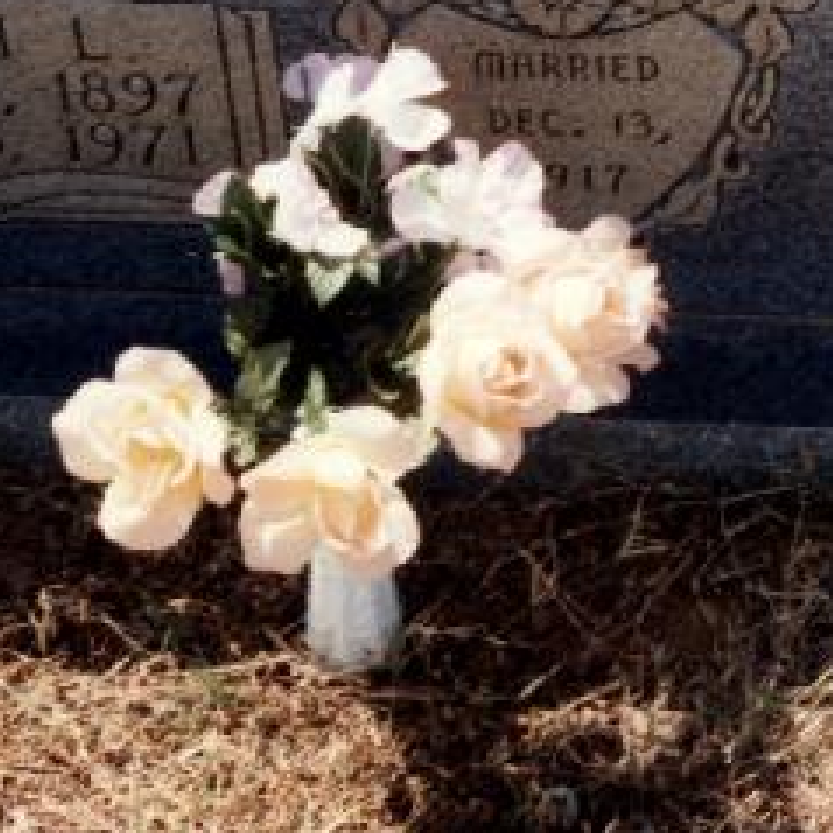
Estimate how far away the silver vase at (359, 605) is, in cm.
326.2
